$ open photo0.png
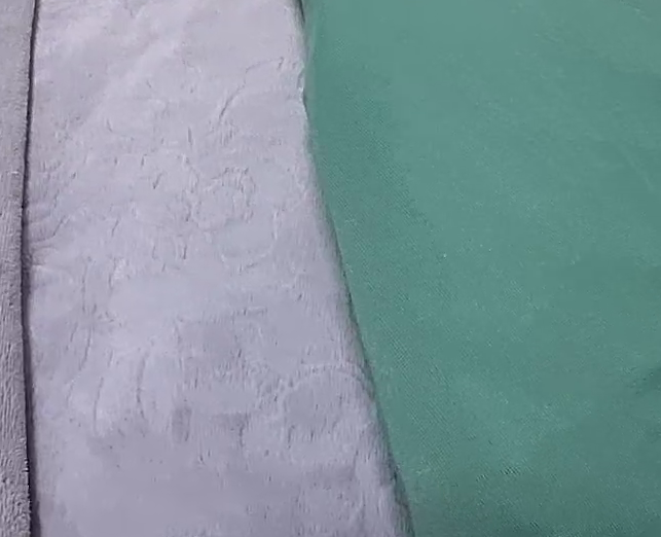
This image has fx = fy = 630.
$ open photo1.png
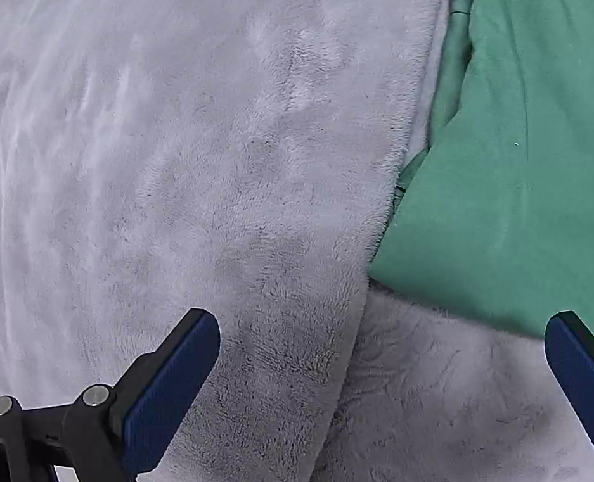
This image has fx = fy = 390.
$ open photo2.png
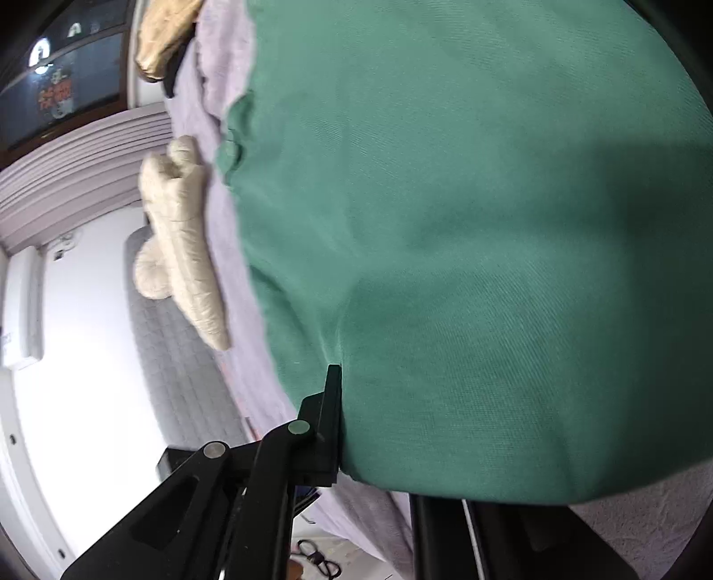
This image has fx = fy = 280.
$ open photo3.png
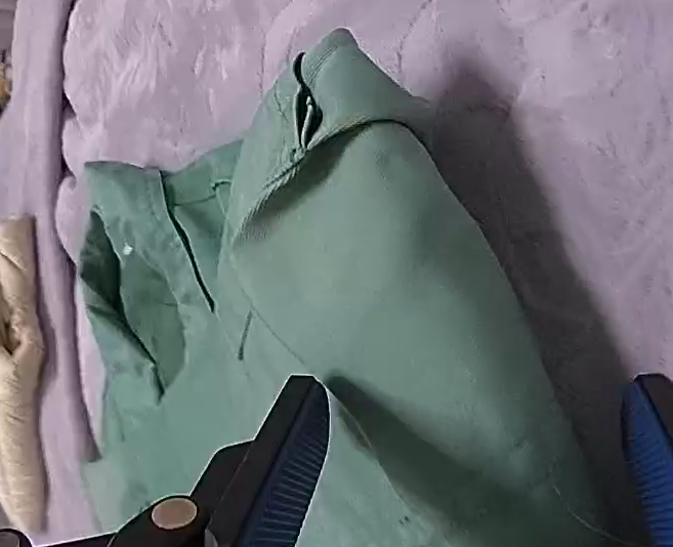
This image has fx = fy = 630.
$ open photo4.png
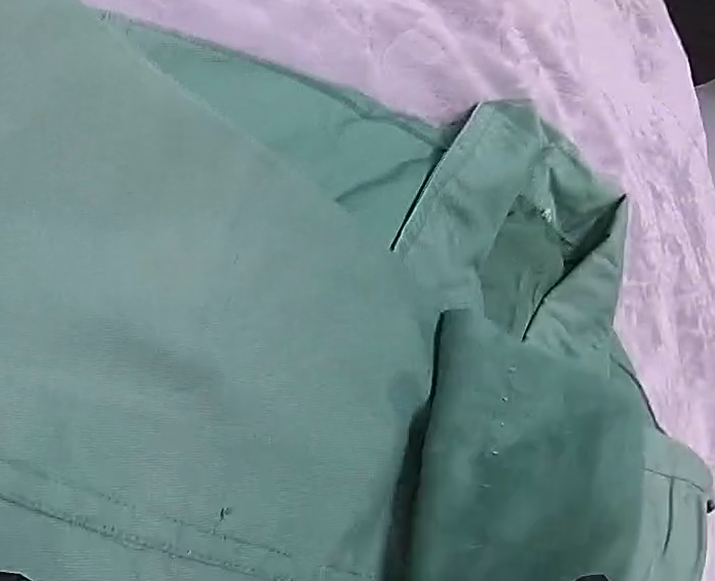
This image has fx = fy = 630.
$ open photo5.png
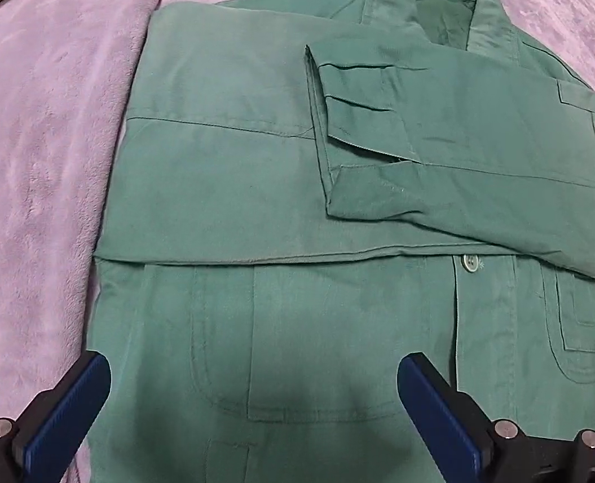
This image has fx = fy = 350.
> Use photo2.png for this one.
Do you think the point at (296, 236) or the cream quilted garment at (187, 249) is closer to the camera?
the point at (296, 236)
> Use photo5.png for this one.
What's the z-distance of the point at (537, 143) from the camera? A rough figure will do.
roughly 9 in
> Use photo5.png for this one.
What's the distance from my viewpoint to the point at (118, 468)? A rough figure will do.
roughly 6 in
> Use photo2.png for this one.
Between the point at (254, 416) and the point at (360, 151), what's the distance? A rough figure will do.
roughly 27 in
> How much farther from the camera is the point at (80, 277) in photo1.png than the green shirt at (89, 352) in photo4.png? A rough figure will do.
4 in
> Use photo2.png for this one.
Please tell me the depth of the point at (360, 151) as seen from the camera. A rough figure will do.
roughly 4 in
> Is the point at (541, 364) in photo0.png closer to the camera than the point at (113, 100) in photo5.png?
yes
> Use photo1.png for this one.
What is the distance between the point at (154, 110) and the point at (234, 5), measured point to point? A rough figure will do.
roughly 3 in
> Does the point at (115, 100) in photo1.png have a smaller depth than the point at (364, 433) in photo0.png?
no
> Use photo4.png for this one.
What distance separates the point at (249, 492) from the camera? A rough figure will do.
roughly 6 in
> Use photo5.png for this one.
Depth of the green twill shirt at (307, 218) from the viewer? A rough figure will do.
roughly 8 in
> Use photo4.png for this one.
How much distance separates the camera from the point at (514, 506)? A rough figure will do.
roughly 8 in
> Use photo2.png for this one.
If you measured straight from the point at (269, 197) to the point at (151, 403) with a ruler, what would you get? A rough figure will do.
roughly 53 in
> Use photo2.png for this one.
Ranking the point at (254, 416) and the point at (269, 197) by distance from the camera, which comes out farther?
the point at (254, 416)
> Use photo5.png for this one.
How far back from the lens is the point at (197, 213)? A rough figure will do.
roughly 7 in
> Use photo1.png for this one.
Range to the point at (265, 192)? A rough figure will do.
roughly 9 in
